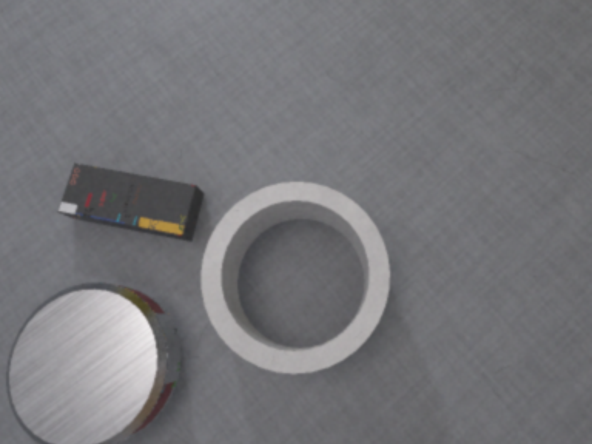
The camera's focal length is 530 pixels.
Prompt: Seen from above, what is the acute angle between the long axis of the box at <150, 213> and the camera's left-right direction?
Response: 12°

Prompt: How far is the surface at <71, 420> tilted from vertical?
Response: 90°

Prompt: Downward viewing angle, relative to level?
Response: 78°

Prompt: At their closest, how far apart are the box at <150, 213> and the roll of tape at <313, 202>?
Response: 23 mm

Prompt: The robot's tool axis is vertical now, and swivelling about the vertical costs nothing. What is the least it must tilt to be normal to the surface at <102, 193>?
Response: 0°

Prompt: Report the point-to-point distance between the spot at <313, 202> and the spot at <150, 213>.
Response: 101 mm

